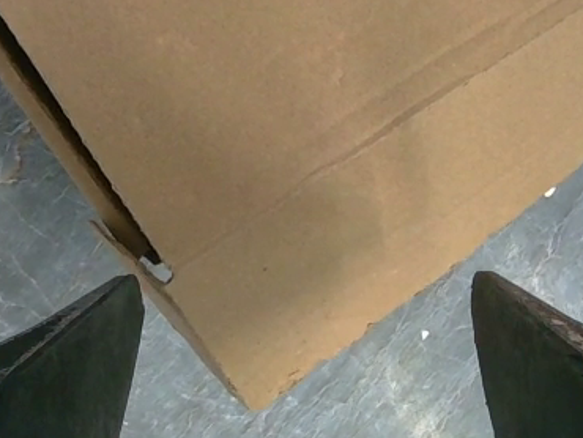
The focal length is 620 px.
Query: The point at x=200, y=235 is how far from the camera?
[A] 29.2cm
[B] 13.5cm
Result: [B]
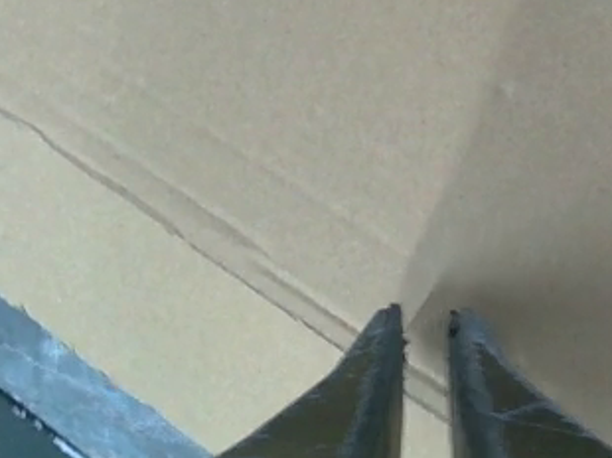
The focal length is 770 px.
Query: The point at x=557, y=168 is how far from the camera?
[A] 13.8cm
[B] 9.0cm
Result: [A]
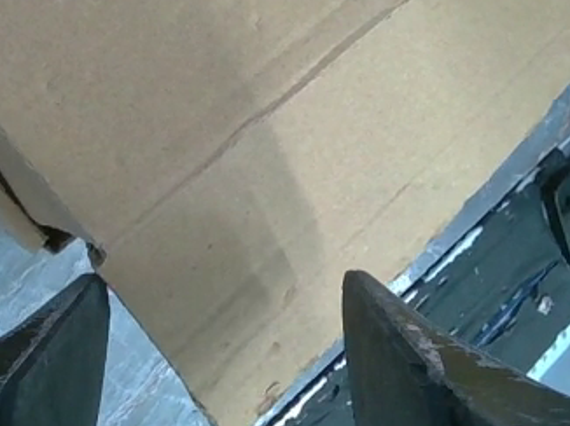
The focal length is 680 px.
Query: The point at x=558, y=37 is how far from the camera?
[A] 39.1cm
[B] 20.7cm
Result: [B]
